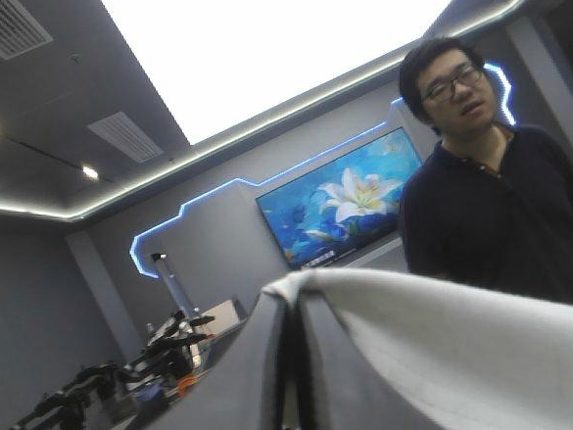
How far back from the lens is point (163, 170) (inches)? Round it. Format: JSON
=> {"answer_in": 145}
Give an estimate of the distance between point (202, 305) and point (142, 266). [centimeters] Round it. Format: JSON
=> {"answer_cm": 55}
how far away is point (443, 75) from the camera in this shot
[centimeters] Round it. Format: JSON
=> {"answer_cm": 94}
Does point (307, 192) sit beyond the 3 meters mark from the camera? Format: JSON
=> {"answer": true}
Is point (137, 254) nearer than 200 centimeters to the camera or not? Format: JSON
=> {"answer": false}
